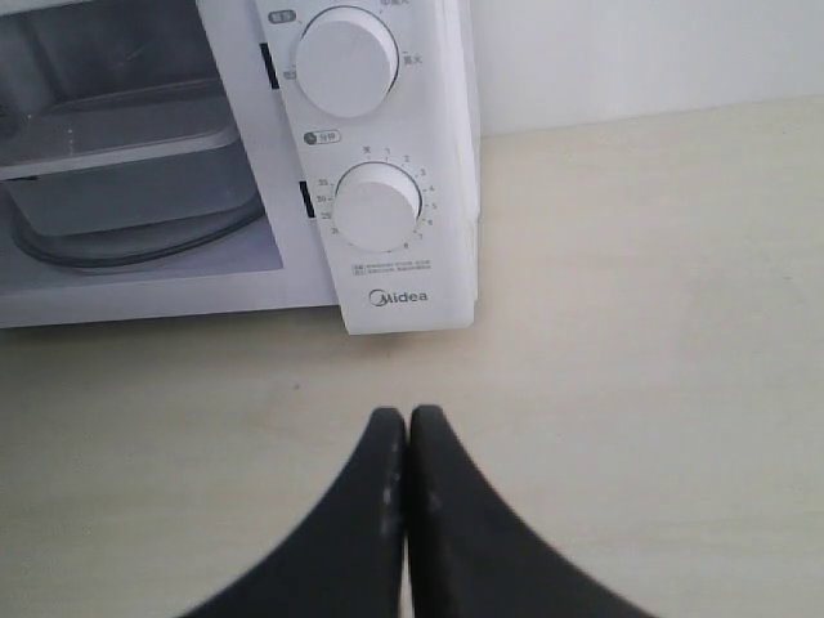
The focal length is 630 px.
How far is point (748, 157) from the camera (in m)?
0.552
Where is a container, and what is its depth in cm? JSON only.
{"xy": [122, 174], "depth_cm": 47.3}
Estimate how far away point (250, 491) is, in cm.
34.2
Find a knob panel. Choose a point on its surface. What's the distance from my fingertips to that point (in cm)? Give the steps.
Where the fingertips would meet: pixel (407, 451), depth ≈ 12.0 cm
Knob panel: pixel (374, 206), depth ≈ 32.6 cm
Forward = object depth - fingertip depth = 32.6 - 12.0 = 20.6 cm
Right of the fingertips ≈ -1.8 cm
Down from the fingertips ≈ -7.1 cm
Total distance = √(forward² + right² + down²) = √(20.6² + (-1.8)² + (-7.1)²) = 21.9 cm
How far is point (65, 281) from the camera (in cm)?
45.8
